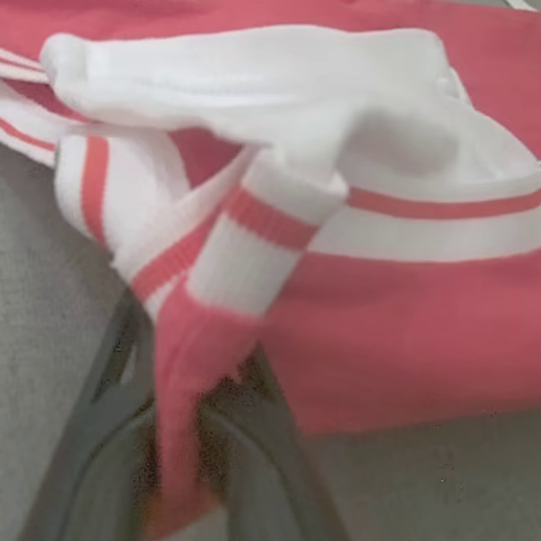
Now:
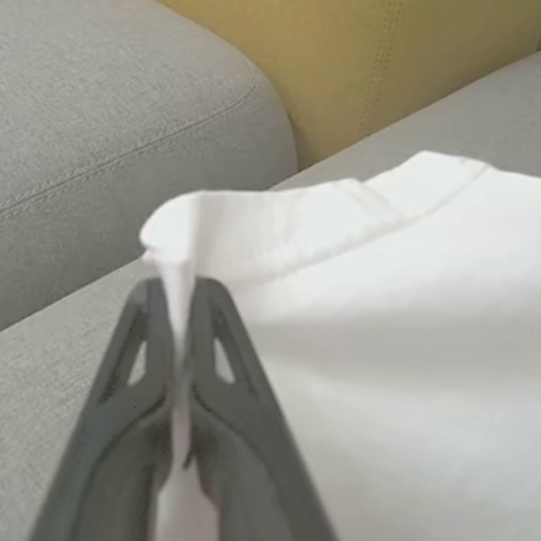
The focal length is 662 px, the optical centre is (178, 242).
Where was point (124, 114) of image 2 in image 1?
out of view
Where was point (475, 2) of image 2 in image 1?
out of view
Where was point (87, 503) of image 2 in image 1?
on the gripper
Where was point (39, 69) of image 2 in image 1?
out of view
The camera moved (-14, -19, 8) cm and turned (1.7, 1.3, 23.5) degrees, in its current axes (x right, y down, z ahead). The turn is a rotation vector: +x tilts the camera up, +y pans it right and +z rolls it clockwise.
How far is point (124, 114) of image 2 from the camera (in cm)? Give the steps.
In image 1: out of view, so can't triangulate
Depth ~ 48.3 cm
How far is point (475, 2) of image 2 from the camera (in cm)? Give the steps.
In image 1: out of view, so can't triangulate
Depth ~ 54.8 cm
